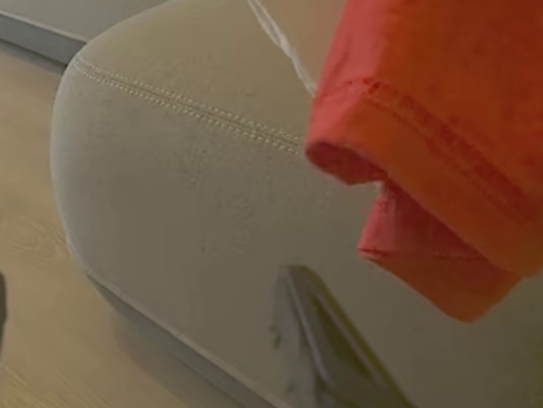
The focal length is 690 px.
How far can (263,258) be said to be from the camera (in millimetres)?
494

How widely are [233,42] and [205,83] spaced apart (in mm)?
51

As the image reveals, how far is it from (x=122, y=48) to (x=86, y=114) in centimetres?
6.5

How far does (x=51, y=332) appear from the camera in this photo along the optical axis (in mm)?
778

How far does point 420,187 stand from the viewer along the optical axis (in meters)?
0.162

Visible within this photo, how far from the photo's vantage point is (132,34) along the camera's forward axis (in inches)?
23.50

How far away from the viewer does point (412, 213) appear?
190 millimetres

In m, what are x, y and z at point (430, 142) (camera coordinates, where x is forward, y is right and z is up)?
(0.160, 0.034, 0.014)

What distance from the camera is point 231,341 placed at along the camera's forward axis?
56.4 centimetres

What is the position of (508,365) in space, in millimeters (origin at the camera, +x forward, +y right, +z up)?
(402, 128, -89)

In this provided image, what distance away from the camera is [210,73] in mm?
528

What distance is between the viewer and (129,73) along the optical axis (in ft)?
1.842

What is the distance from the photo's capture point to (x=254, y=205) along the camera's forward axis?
1.602 ft

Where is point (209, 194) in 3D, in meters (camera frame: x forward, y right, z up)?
(0.514, -0.048, 0.007)
